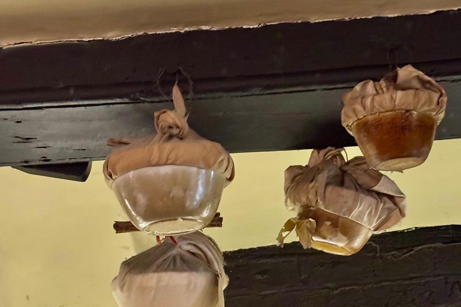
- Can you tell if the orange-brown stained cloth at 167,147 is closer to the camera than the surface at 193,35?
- Yes.
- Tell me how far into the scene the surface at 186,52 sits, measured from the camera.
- 111.7 centimeters.
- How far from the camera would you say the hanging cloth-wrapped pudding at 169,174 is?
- 96.2 centimeters.
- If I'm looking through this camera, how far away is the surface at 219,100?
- 110.5 centimeters.
